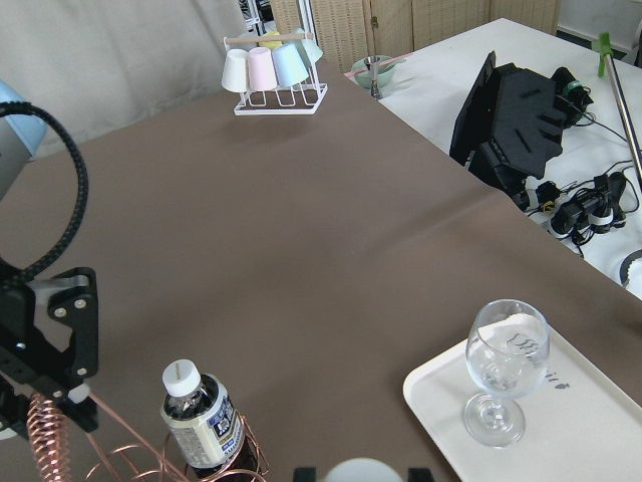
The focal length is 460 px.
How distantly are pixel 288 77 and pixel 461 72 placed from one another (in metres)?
0.580

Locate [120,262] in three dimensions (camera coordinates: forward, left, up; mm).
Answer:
(901, 391, -45)

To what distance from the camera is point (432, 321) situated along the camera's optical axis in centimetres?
67.7

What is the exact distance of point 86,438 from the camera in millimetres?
646

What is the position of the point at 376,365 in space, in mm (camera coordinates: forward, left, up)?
(645, -76, -174)

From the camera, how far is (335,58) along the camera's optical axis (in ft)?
6.298

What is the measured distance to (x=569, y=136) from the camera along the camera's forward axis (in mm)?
1079

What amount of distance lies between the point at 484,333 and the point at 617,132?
87.2 centimetres

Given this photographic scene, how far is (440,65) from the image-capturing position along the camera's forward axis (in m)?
1.440

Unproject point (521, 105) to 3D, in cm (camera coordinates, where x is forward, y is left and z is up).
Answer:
(92.7, -39.8, 26.7)

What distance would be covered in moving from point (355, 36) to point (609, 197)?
1.364 metres

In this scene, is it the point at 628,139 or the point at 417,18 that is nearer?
the point at 628,139

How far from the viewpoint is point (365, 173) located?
958mm

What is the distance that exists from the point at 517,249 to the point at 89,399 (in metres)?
0.646

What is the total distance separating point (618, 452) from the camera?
1.678 ft

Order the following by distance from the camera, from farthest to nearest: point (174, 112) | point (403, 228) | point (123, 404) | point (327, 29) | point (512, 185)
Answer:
1. point (327, 29)
2. point (174, 112)
3. point (512, 185)
4. point (403, 228)
5. point (123, 404)

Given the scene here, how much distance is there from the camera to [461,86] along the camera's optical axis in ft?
4.354

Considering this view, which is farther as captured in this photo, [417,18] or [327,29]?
[417,18]

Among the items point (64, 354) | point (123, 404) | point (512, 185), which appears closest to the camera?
point (64, 354)

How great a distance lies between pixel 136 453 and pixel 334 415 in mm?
269

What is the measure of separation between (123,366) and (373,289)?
16.10 inches

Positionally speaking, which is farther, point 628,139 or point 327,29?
point 327,29

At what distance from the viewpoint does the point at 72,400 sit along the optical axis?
0.289 meters
